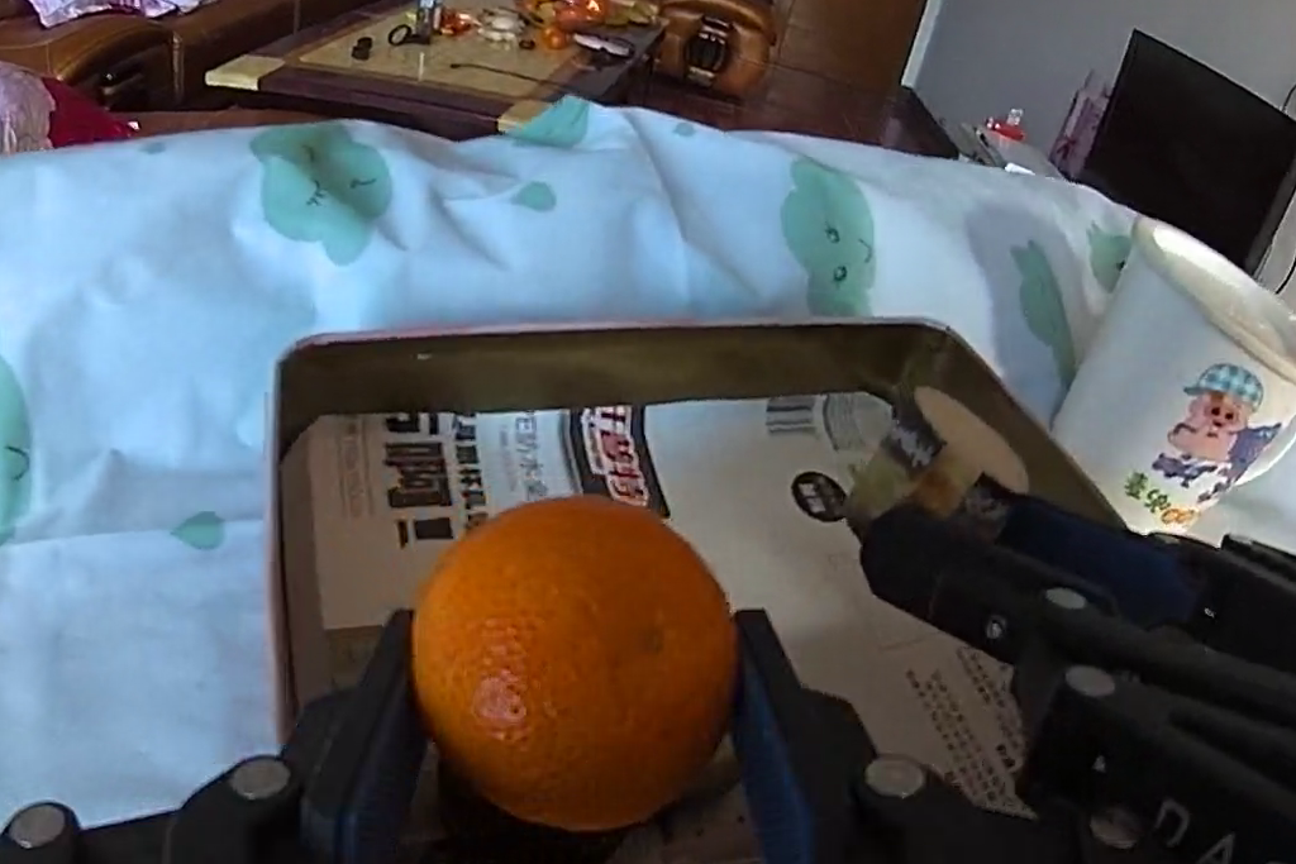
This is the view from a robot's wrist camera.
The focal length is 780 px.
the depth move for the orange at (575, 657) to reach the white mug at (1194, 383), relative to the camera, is farther
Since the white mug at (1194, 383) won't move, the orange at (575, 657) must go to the right in the image to meet it.
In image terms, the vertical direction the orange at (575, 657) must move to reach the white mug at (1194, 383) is up.
